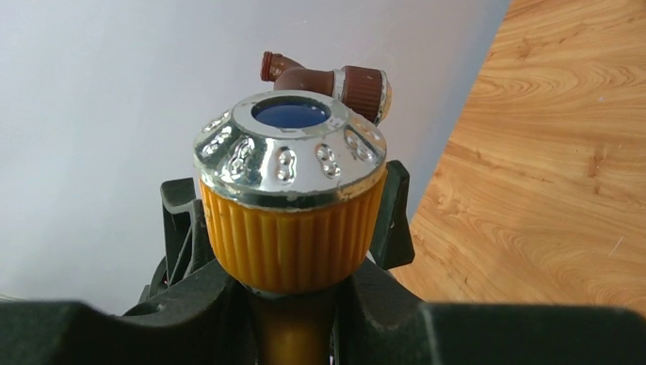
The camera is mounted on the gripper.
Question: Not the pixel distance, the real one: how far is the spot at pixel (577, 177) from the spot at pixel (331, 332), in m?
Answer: I get 0.45 m.

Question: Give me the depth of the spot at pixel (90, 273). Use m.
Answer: Depth: 0.73 m.

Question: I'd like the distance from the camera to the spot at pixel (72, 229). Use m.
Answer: I'd estimate 0.71 m.

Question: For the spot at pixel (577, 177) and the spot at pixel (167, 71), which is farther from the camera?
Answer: Probably the spot at pixel (167, 71).

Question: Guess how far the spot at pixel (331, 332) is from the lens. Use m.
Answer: It's about 0.10 m away.

